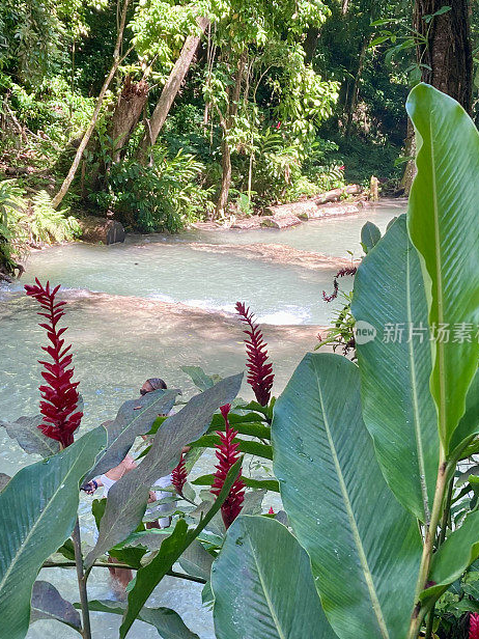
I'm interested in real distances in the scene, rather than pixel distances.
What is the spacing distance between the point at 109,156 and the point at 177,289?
3.63 metres

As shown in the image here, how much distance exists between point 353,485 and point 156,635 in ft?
7.26

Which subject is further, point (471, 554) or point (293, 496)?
point (293, 496)

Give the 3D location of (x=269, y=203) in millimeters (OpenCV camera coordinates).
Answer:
(535, -2099, 13031)

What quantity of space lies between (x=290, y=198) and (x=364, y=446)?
42.9 feet

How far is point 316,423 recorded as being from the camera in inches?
22.1

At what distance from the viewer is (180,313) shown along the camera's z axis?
21.0 ft

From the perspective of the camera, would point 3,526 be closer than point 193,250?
Yes

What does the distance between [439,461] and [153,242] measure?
9823mm

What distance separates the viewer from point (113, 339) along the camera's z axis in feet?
18.5

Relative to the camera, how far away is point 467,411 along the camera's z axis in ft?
1.50

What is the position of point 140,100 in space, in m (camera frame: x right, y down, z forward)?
(-1.43, -3.16, 10.32)

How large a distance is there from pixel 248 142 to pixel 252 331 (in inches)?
461

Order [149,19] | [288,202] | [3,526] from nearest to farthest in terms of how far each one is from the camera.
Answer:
1. [3,526]
2. [149,19]
3. [288,202]

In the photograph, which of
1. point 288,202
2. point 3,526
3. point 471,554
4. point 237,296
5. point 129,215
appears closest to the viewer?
point 471,554

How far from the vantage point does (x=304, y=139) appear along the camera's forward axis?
13082 millimetres

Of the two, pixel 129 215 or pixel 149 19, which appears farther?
pixel 129 215

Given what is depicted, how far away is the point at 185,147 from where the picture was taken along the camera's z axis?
1269 centimetres

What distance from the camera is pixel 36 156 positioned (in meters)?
10.9

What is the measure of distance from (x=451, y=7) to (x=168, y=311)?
175 inches

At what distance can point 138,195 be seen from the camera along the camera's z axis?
10588mm

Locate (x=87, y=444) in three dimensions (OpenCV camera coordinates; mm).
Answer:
(-111, 91, 518)

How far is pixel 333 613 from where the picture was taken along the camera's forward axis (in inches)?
18.2
